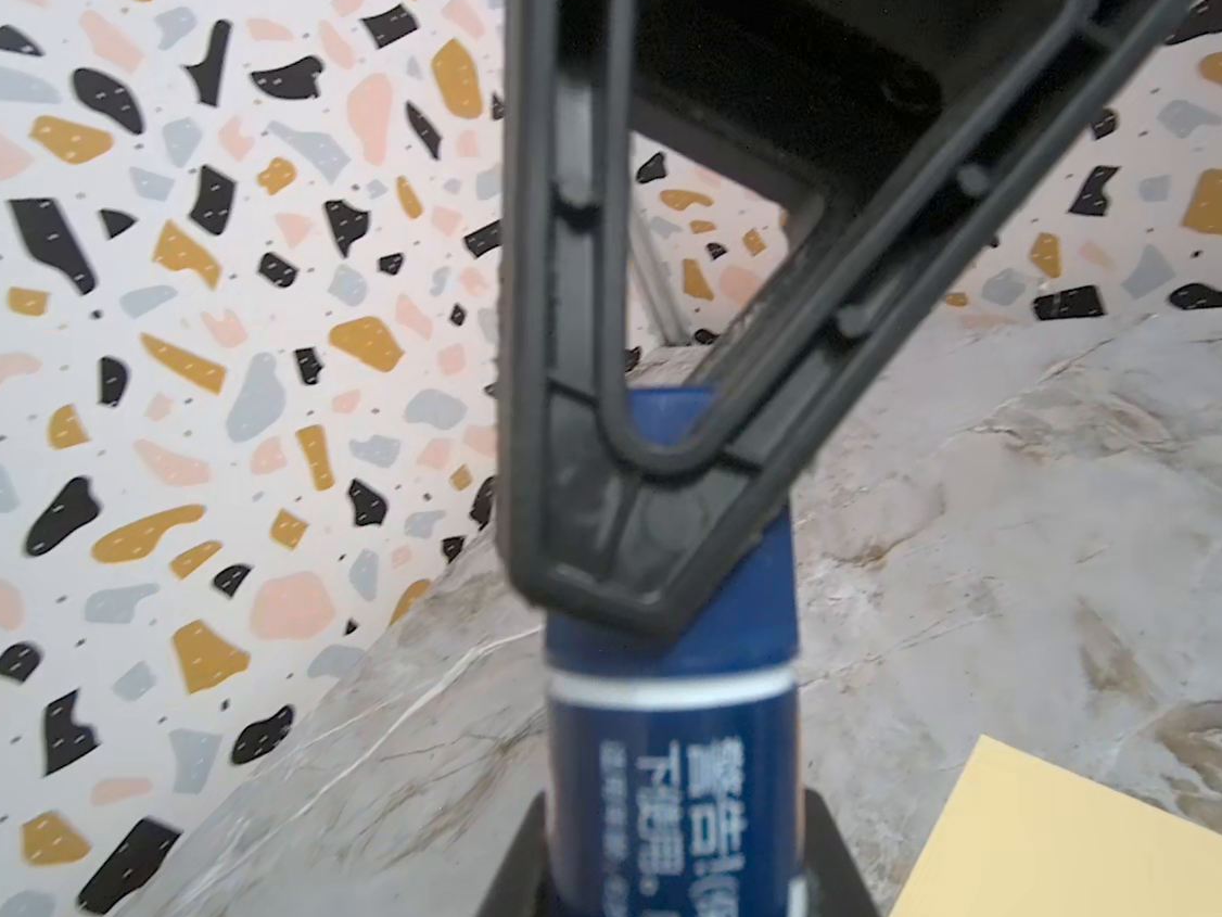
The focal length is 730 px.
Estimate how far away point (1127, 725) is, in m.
0.32
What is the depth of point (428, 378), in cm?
66.1
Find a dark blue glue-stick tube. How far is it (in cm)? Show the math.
Pixel: (677, 786)
Edge pixels: (551, 783), (800, 776)
Apparent span = √((800 - 551)² + (783 - 776)²) = 249 px
Actual span ≈ 2.3 cm
Depth = focal length × actual span / apparent span = 730 × 2.3 / 249 = 6.7 cm
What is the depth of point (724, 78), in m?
0.09
